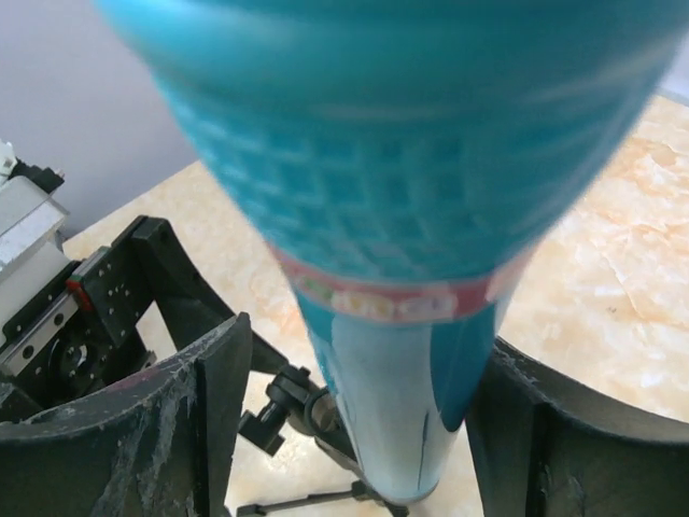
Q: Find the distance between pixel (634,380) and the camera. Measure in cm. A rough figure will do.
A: 35
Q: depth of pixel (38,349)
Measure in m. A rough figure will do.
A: 0.21
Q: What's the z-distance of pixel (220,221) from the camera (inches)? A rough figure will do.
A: 24
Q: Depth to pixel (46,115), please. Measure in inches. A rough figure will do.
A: 25
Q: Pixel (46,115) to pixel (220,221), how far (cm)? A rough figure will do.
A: 27
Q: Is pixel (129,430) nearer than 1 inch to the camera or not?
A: nope
